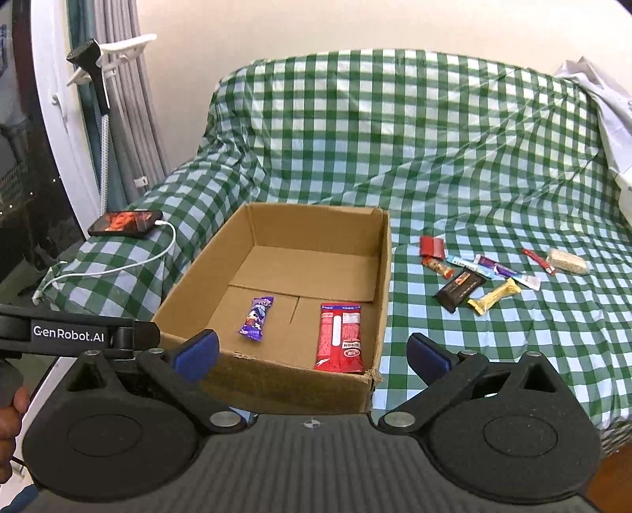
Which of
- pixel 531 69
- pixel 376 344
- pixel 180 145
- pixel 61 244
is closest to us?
pixel 376 344

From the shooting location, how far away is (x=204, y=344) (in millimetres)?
115

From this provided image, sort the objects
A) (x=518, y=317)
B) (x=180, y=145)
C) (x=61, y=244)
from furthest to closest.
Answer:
1. (x=61, y=244)
2. (x=180, y=145)
3. (x=518, y=317)

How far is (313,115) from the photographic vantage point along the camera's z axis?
0.714 m

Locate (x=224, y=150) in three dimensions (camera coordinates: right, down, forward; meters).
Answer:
(-0.242, -0.311, 0.750)

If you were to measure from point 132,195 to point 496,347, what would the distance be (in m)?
1.084

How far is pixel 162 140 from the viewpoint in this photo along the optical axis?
101.8 centimetres

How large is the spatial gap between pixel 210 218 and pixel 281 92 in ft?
1.315

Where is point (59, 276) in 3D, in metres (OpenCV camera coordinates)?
(-0.410, 0.021, 0.347)

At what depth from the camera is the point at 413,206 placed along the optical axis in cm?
68.6

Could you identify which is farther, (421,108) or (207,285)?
(421,108)

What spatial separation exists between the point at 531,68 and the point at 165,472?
1.090 meters

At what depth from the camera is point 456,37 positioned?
59.3cm

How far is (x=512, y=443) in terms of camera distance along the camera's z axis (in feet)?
0.134

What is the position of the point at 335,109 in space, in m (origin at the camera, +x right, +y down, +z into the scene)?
(0.058, -0.401, 0.697)

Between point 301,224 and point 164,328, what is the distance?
1.039 feet

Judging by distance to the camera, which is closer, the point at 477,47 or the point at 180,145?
the point at 477,47

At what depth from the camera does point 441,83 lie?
0.610m

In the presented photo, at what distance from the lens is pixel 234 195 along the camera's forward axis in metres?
0.713

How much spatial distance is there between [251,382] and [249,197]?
0.553 m

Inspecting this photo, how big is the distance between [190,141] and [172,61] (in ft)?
1.111

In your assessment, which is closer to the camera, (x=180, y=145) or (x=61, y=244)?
(x=180, y=145)

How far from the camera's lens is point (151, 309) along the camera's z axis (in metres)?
0.428
